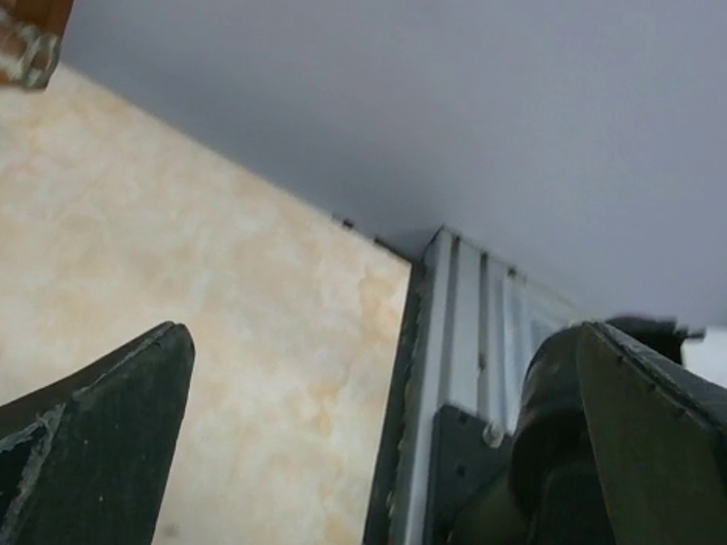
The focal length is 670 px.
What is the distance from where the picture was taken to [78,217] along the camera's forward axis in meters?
0.38

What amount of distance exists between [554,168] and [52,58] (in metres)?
0.38

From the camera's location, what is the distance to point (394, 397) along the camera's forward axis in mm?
414

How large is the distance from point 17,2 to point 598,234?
47.3 centimetres

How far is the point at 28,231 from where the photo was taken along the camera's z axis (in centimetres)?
35.7

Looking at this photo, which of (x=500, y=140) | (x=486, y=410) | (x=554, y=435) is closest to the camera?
(x=554, y=435)

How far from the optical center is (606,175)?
1.820 feet

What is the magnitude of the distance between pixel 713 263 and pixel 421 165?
272mm

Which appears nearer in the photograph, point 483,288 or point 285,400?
point 285,400

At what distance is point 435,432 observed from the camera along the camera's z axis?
1.305 feet

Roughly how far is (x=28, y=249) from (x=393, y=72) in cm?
31.0

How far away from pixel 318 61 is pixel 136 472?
46.7 centimetres

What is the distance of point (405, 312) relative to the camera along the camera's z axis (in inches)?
19.73

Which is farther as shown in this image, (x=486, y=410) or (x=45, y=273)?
(x=486, y=410)

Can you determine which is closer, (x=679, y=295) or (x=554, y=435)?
(x=554, y=435)

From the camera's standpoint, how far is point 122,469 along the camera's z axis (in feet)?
0.37

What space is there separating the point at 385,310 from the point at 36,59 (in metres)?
0.26

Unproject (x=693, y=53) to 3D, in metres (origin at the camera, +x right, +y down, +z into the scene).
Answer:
(0.249, -0.165, 0.494)

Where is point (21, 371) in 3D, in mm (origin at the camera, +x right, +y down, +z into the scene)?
(-150, 43, 298)

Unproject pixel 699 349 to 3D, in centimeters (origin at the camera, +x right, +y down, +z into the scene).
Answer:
(13.0, 3.0, 25.8)

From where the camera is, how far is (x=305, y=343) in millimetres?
406

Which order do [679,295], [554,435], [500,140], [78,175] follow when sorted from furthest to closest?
[679,295], [500,140], [78,175], [554,435]

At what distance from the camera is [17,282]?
0.33m
